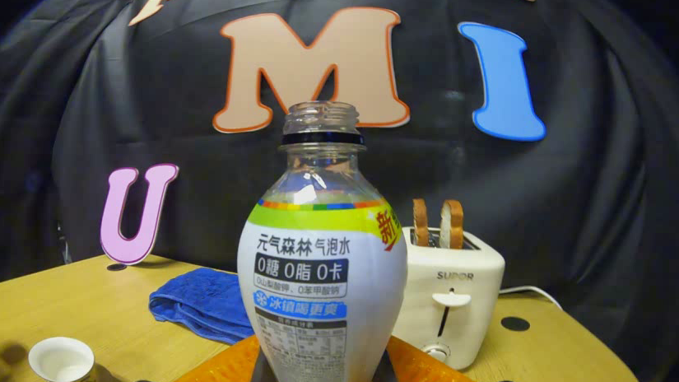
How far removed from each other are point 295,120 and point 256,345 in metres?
0.12

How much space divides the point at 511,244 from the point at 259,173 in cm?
53.8

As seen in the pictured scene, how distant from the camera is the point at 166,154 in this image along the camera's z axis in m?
0.56

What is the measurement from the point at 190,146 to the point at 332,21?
445 mm

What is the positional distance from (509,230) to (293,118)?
0.51 meters

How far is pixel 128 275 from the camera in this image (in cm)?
44.1

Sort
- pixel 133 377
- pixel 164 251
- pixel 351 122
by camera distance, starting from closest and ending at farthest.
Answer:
pixel 351 122 < pixel 133 377 < pixel 164 251

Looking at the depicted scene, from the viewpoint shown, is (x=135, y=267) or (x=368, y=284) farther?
(x=135, y=267)

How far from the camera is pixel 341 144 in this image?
9.0 cm

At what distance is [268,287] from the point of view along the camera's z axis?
0.222 feet

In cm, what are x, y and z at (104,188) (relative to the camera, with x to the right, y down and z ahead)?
(-73.3, -4.1, 58.7)

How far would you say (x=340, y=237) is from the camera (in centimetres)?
6.9

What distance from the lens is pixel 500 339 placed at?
0.936ft

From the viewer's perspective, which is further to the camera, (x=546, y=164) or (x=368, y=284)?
(x=546, y=164)

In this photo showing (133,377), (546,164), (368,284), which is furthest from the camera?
(546,164)

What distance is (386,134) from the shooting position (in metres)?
0.47

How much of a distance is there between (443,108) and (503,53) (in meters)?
0.23

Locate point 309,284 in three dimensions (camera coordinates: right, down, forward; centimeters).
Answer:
(-0.8, 2.8, 6.5)

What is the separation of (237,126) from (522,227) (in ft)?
2.01

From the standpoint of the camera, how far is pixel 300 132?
3.56 inches

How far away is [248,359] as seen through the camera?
0.09 metres

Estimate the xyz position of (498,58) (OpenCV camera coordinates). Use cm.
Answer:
(33.2, -32.6, 41.3)

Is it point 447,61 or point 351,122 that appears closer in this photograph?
point 351,122
